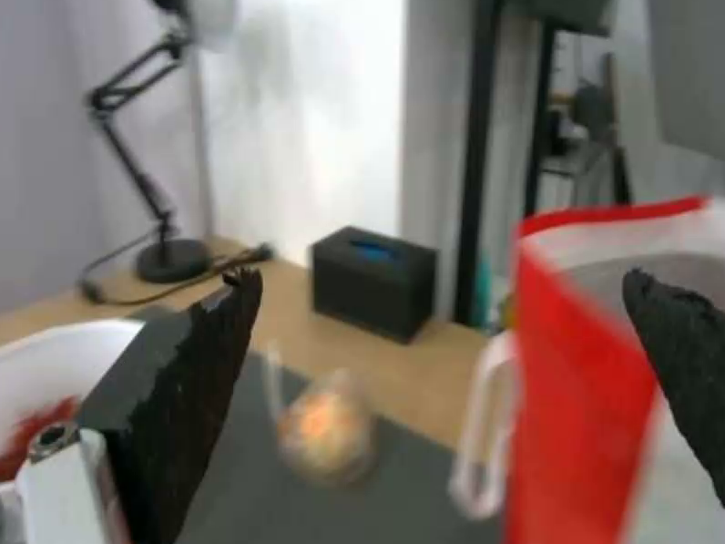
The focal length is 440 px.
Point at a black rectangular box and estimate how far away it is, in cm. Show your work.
Location: (372, 279)
Opposite edges: (313, 265), (432, 300)
Span in the image = √((432 - 313)² + (300 - 265)²) = 124 px
True span ≈ 21.5 cm
Distance from the camera = focal length × true span / span in the image = 440 × 21.5 / 124 = 76.3 cm
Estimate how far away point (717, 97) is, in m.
1.43
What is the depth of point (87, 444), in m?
0.07
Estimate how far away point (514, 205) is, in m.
1.39
